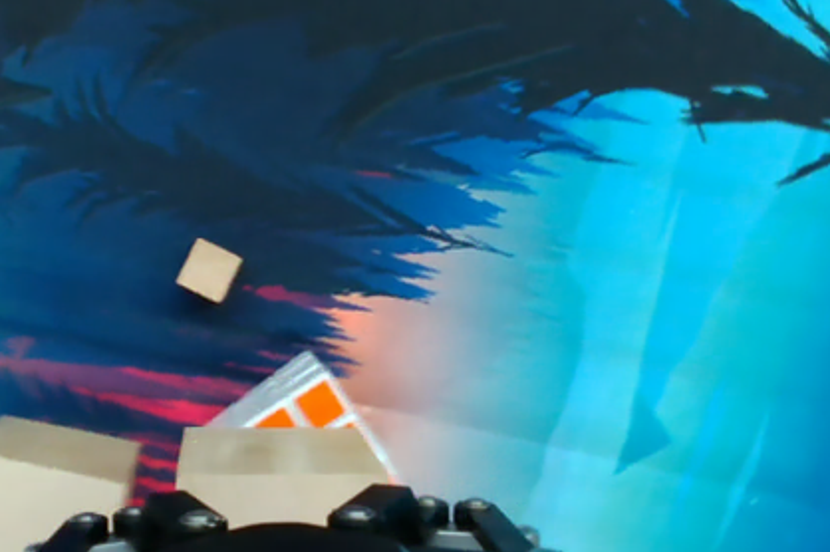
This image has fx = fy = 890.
How broad is the tiny cube @ [211, 267]? Around 1.9cm, I'd say.
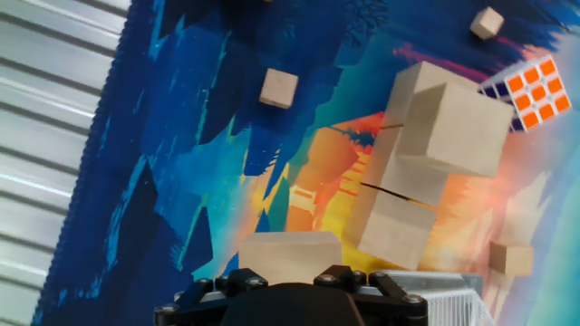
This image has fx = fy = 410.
How broad is the block @ [281, 81]? Around 2.9cm, I'd say.
